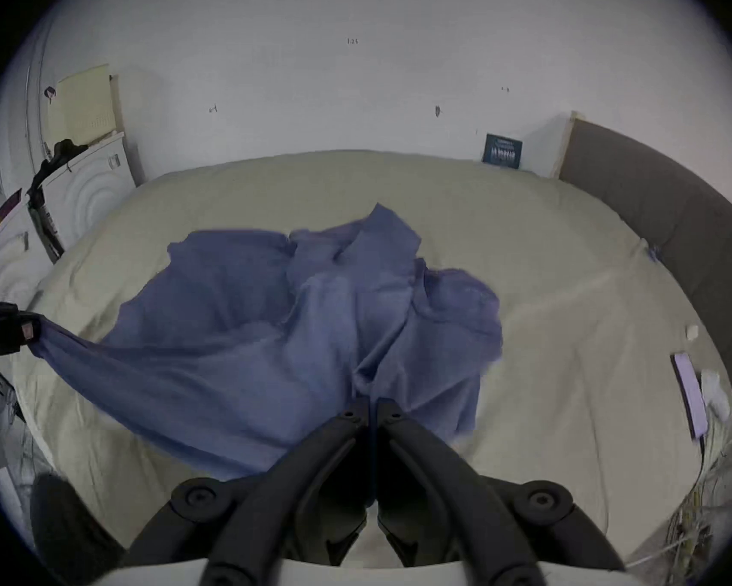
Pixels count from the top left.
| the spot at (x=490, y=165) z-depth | 83.0 cm |
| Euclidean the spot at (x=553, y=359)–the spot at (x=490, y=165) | 91.5 cm |
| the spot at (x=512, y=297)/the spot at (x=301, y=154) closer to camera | the spot at (x=512, y=297) |
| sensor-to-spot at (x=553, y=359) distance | 20.9 cm |
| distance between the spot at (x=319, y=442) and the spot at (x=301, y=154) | 97.3 cm |
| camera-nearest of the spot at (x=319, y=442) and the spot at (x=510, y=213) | the spot at (x=319, y=442) |
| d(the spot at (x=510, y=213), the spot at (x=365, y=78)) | 80.1 cm |
